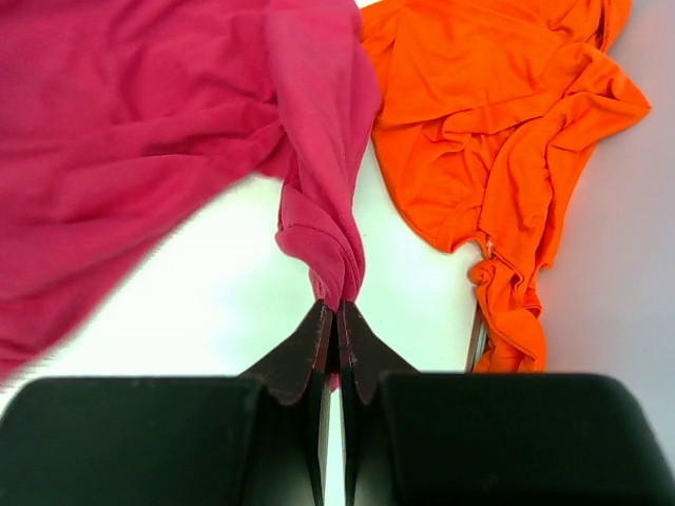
Checking: how far is pixel (220, 49) from my camera right now?
A: 17.4cm
B: 32.6cm
B
I'd like to know the distance between pixel (525, 37) and pixel (573, 317).
A: 26.6cm
B: 52.4cm
C: 37.3cm
D: 73.5cm
A
what depth is pixel (150, 88) at
A: 31.9cm
B: 17.1cm
A
So how far away from us is pixel (218, 16) in this picture?
A: 69.5cm
B: 32.7cm
B
What's the distance between pixel (150, 88) and pixel (348, 103)?
A: 15.4cm
B: 25.5cm
A
How far away does pixel (525, 37) sit from the point where this was shot?
A: 10.8cm
B: 20.2cm
C: 71.0cm
D: 37.9cm
D
What's the distance between pixel (220, 49) and pixel (218, 16)?
A: 2.7cm
B: 3.8cm
A
is pixel (573, 317) further away than 70cm from cam
A: Yes
B: No
B
